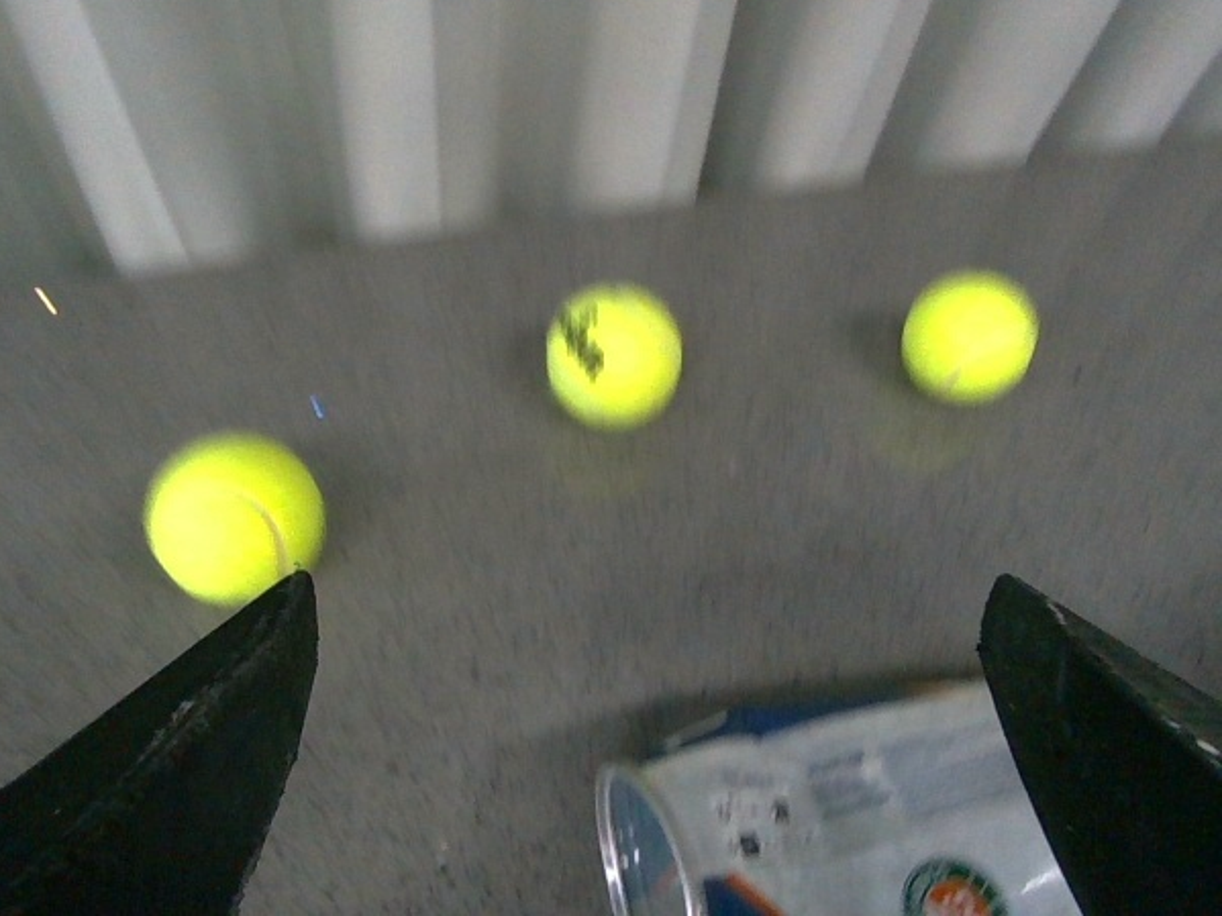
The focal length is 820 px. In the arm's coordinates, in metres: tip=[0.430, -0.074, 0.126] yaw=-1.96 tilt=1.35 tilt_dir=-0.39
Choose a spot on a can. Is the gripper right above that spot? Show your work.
Can: at (876, 804)
Spot straight below the gripper: below the picture
Gap right in the picture ≈ 0.094 m
Gap up in the picture ≈ 0.048 m
Picture right, in the arm's axes = (cos(yaw), sin(yaw)) = (cos(-1.96), sin(-1.96)) = (-0.379, -0.925)
Picture up, in the arm's axes = (-sin(yaw), cos(yaw)) = (0.925, -0.379)
Move = gap right · picture right + gap up · picture up = 0.094 · (-0.379, -0.925) + 0.048 · (0.925, -0.379) = (0.009, -0.105) m
Goal = tip + move = (0.430, -0.074) + (0.009, -0.105) = (0.439, -0.179) m
Length of the move = √(0.009² + (-0.105)²) = 0.105 m
Lined up (within 0.02 m)? 0.105 ≥ 0.02, so no
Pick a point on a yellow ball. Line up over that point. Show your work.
Yellow ball: at (235, 506)
Spot straight below the gripper: below the picture
Gap right in the picture ≈ -0.128 m
Gap up in the picture ≈ 0.146 m
Picture right, in the arm's axes = (cos(yaw), sin(yaw)) = (cos(-1.96), sin(-1.96)) = (-0.379, -0.925)
Picture up, in the arm's axes = (-sin(yaw), cos(yaw)) = (0.925, -0.379)
Move = gap right · picture right + gap up · picture up = -0.128 · (-0.379, -0.925) + 0.146 · (0.925, -0.379) = (0.184, 0.063) m
Goal = tip + move = (0.430, -0.074) + (0.184, 0.063) = (0.614, -0.011) m
Length of the move = √(0.184² + 0.063²) = 0.194 m
Lined up before the move (within 0.02 m)? 0.194 ≥ 0.02, so no
